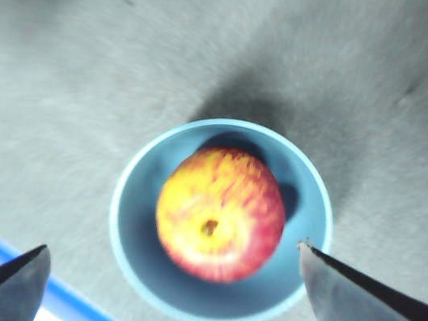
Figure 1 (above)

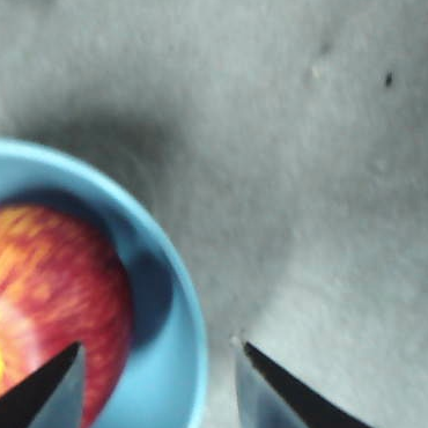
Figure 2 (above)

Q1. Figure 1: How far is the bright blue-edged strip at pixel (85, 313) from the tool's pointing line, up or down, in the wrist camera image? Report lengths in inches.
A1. 5.1 in down.

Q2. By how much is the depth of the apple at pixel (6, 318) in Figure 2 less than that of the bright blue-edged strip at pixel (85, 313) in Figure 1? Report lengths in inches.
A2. 6.0 in.

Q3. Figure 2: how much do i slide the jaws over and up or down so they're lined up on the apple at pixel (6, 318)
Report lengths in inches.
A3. 1.7 in left, 0.2 in up.

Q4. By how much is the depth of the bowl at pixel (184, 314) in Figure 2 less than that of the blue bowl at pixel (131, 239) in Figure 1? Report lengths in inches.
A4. 2.2 in.

